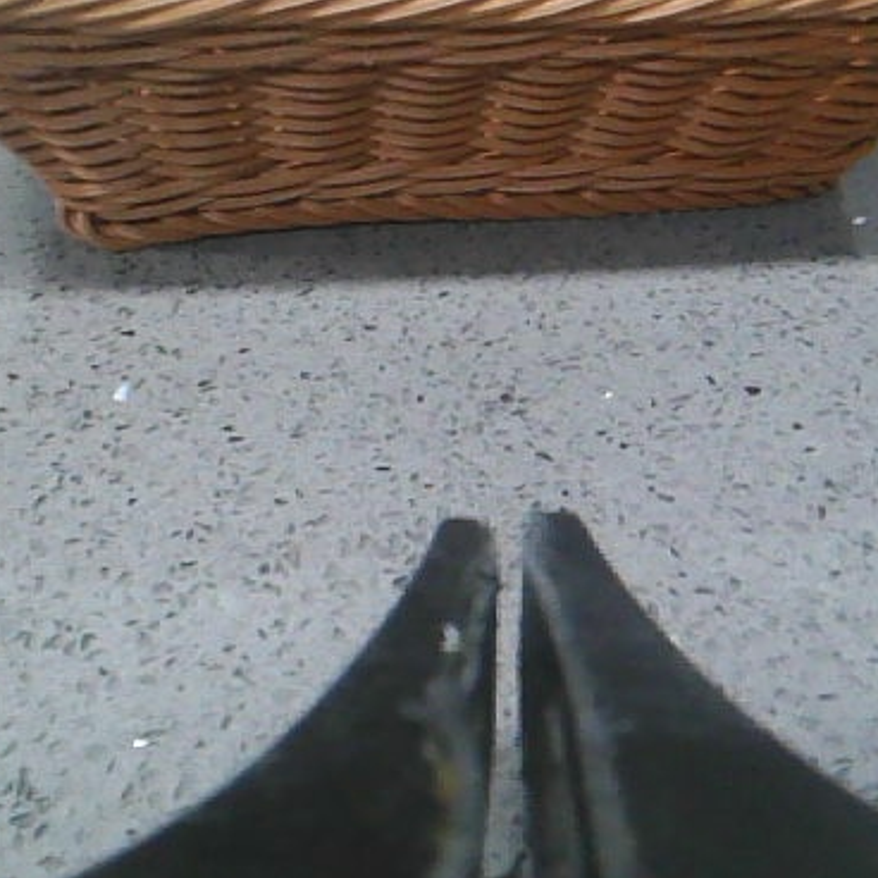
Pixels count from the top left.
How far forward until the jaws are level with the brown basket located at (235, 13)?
9.9 centimeters
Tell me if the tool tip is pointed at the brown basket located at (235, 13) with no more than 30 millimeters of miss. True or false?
False
